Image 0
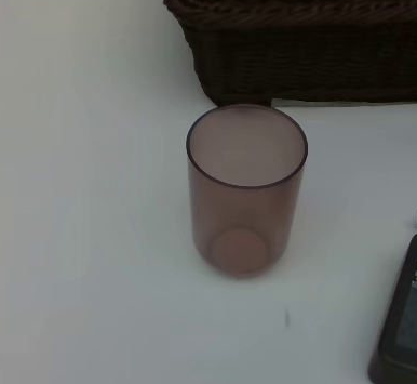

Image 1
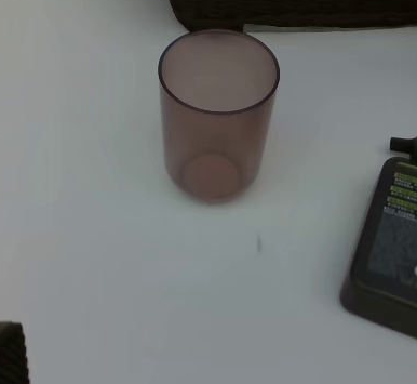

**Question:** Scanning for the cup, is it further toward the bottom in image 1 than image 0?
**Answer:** No

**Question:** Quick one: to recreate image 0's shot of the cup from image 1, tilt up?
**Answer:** Yes

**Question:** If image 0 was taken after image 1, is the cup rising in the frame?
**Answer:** No

